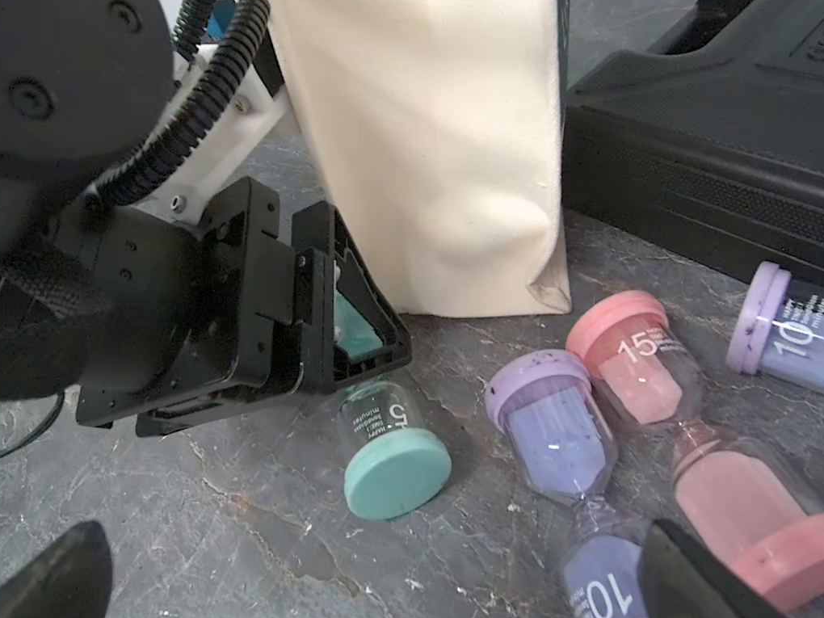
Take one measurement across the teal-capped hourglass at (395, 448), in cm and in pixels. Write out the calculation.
Physical span: about 3.6 cm
Edge pixels: (353, 452), (445, 444)
Span in the image = sqrt((445 - 353)^2 + (452 - 444)^2) = 92 px
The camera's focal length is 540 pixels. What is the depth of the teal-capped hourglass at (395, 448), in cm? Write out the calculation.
Distance = focal length * physical span / span in the image = 540 * 3.6 / 92 = 21.1 cm
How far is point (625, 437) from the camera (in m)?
0.228
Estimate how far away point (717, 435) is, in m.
0.188
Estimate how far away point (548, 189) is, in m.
0.227
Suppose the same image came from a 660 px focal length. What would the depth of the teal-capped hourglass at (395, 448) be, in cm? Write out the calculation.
Distance = focal length * physical span / span in the image = 660 * 3.6 / 92 = 25.8 cm
